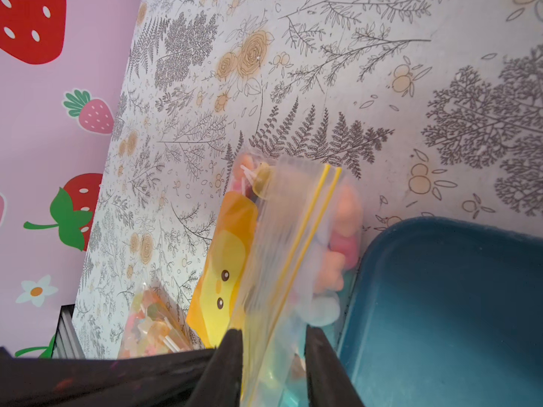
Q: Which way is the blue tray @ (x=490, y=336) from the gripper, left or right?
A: Right
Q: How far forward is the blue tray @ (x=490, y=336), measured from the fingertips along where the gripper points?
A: 0.5 inches
